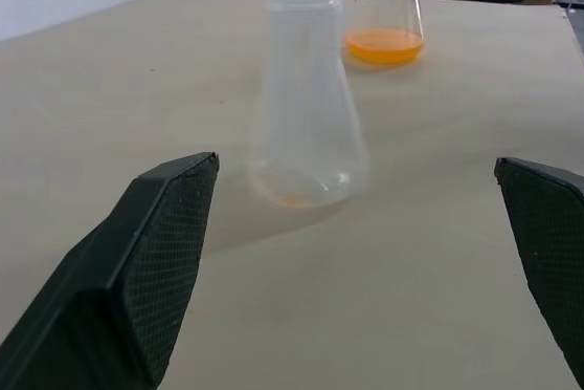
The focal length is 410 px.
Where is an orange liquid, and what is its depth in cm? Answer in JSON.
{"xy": [383, 46], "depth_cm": 47.2}
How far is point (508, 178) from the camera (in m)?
0.098
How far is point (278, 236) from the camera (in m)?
0.252
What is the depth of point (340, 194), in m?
0.278
